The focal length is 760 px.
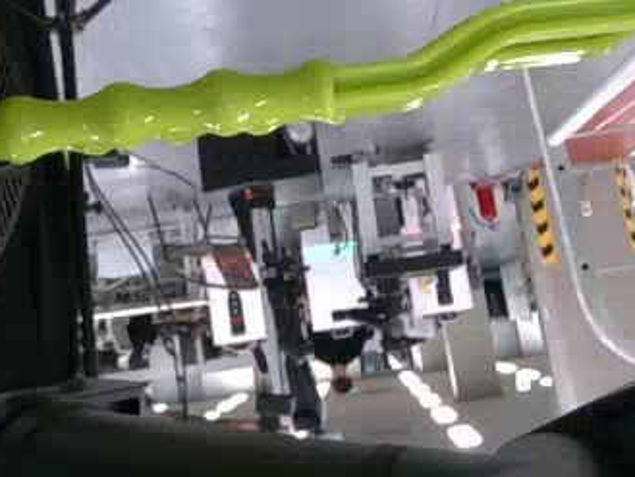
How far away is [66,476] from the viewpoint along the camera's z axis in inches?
8.35

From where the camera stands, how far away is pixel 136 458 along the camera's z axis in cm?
21.4

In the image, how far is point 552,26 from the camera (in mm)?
167

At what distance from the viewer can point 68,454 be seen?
0.713 ft

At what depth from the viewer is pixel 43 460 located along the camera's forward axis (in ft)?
0.71
